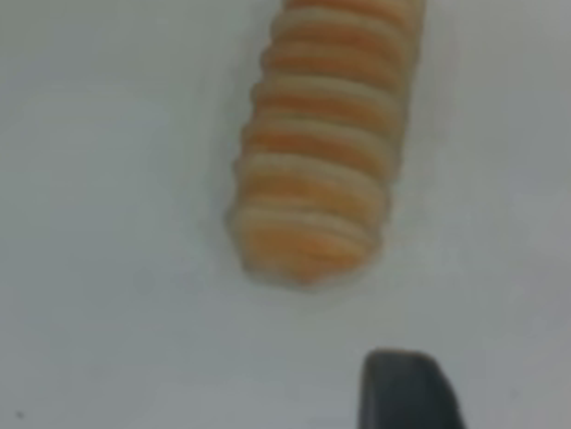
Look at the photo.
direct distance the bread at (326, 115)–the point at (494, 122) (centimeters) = 8.6
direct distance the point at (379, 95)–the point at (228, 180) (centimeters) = 7.7
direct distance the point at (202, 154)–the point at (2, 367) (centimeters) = 12.4
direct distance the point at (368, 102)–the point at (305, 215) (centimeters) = 5.3
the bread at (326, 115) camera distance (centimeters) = 44.8
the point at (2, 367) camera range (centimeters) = 45.7
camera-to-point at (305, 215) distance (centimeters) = 43.6
